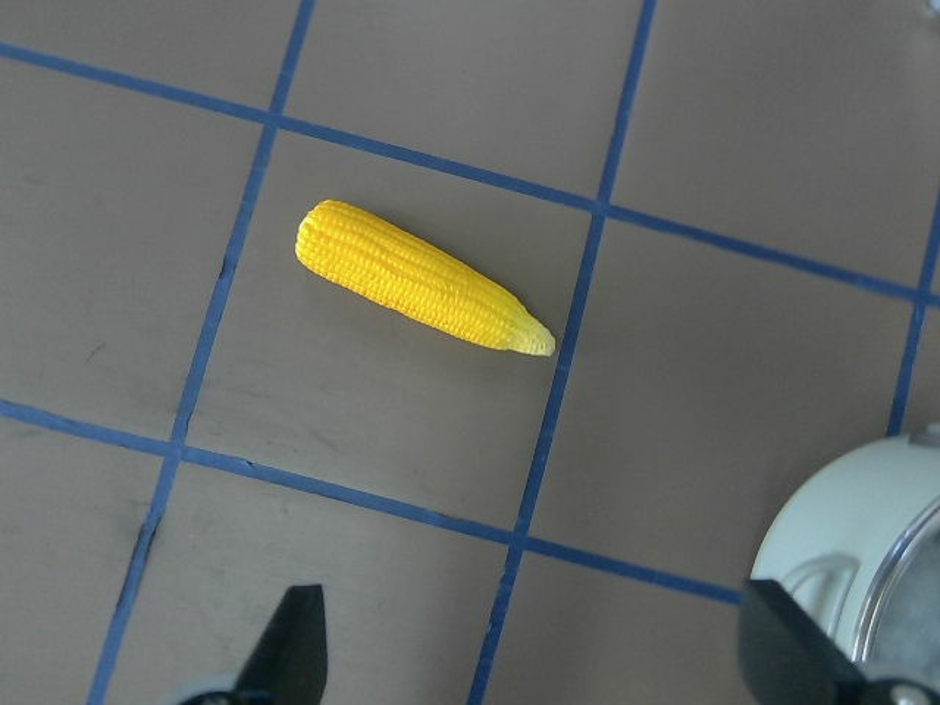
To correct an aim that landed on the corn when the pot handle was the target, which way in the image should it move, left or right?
right
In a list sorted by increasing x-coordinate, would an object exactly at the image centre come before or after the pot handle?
before
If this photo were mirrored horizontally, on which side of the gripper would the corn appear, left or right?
right
